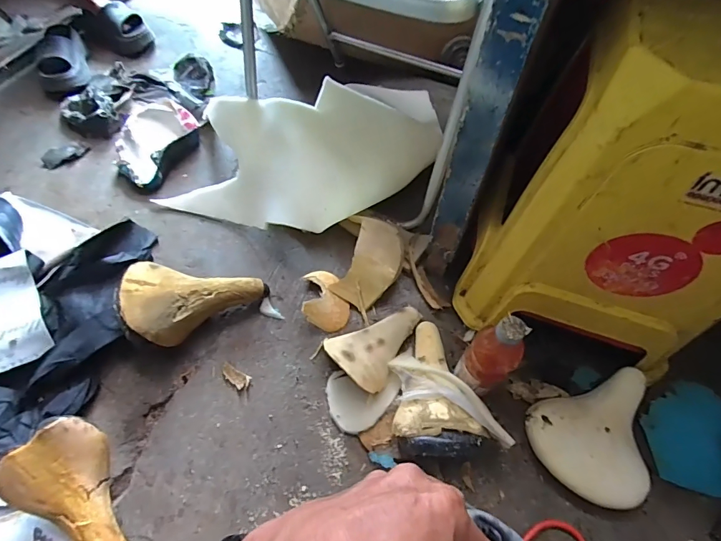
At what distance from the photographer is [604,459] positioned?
0.577 metres

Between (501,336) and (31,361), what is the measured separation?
73.7 centimetres

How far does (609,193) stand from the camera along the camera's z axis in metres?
0.437

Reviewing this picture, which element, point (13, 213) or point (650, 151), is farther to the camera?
point (13, 213)

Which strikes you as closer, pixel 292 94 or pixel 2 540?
pixel 2 540

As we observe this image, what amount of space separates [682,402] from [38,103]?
157.5cm

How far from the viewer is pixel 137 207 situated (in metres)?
0.859

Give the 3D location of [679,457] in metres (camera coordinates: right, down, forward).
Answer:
(0.496, 0.290, 0.620)

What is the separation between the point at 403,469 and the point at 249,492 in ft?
1.507

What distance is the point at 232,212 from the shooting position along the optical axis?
817 mm

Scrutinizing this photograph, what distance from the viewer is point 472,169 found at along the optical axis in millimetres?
560

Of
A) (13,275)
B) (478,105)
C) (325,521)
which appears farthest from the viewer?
(13,275)

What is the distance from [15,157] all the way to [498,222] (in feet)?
3.628

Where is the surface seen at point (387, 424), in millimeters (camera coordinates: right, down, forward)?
(43, 248, 641)

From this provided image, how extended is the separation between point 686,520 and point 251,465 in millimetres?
650

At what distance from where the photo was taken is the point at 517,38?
414 millimetres

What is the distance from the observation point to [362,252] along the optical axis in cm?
72.3

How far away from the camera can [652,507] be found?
0.593m

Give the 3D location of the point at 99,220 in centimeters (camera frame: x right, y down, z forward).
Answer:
(-54.7, -10.4, 83.6)

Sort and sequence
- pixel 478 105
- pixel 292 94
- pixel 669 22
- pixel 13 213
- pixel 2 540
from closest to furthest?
pixel 669 22
pixel 478 105
pixel 2 540
pixel 13 213
pixel 292 94

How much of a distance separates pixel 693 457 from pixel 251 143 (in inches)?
36.26

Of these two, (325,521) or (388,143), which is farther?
(388,143)

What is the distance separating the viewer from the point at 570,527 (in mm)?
571
